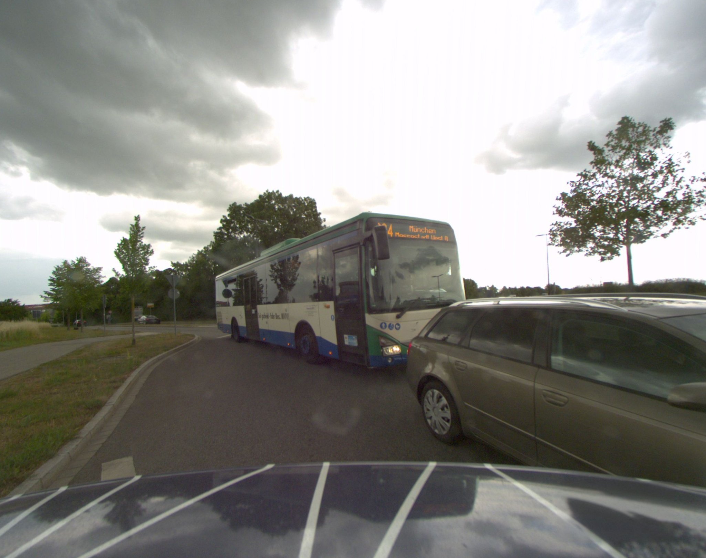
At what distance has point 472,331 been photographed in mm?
3038

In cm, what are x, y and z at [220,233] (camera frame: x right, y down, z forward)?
(-1806, -601, 4128)

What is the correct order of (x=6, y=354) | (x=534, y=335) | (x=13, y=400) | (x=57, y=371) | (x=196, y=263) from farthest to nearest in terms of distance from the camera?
(x=196, y=263) → (x=6, y=354) → (x=57, y=371) → (x=13, y=400) → (x=534, y=335)

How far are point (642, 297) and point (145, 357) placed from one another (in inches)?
720

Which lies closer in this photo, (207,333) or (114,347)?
(114,347)

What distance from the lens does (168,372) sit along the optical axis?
295 inches

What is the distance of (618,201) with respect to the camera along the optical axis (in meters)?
14.2

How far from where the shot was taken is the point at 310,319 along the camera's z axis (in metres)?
6.77

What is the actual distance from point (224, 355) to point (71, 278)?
2767 cm

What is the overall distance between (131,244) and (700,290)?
22.0 m

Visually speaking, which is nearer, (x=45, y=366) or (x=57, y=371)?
(x=57, y=371)

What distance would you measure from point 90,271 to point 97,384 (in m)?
24.4

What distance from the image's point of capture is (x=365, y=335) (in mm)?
5317

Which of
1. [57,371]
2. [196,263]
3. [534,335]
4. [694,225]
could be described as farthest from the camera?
[196,263]

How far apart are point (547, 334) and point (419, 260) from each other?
12.9ft

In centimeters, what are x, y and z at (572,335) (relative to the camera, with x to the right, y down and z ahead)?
(146, 39, 223)

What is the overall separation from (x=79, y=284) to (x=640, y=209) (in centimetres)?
3480

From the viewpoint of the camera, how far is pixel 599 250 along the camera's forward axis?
49.4ft

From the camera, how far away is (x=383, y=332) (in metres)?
5.27

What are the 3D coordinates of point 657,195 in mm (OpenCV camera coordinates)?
(11630, -3145, 13559)

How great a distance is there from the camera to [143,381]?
675cm

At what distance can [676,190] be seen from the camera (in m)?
14.5

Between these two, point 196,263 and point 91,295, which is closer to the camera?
point 91,295
